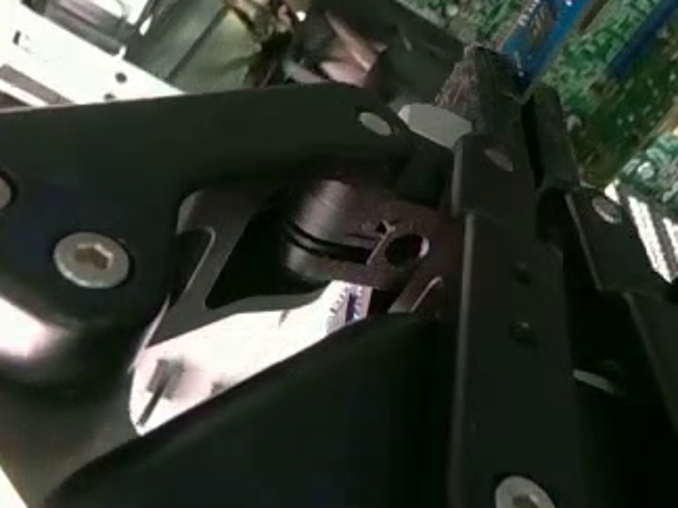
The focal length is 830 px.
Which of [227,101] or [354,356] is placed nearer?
[354,356]

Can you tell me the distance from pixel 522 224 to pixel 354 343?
0.039m

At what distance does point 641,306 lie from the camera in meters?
0.099

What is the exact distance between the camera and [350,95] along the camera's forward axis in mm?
120

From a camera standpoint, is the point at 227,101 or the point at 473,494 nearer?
the point at 473,494

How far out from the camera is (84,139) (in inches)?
3.56

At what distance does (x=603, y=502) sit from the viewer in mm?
81

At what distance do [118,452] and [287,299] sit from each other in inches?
1.87

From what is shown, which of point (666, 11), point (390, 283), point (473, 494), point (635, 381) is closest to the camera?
point (473, 494)

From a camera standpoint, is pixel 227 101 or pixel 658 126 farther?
pixel 658 126

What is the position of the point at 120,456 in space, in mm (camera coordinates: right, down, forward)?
(-17, 16, 69)

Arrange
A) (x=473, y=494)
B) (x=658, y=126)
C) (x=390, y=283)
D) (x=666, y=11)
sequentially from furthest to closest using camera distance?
(x=666, y=11), (x=658, y=126), (x=390, y=283), (x=473, y=494)

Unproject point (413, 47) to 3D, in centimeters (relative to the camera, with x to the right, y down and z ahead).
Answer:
(2.6, -7.3, 28.7)

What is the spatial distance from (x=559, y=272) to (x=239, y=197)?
0.130 ft

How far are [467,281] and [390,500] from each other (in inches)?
1.05

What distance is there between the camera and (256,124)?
105mm

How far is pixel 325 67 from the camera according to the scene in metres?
0.271

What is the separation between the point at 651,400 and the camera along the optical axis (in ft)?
0.287

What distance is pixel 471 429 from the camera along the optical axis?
0.238ft

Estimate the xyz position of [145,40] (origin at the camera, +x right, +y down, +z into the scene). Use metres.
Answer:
(-0.056, -0.062, 0.243)

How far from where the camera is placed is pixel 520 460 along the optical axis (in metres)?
0.072

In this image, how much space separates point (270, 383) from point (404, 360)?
15 mm
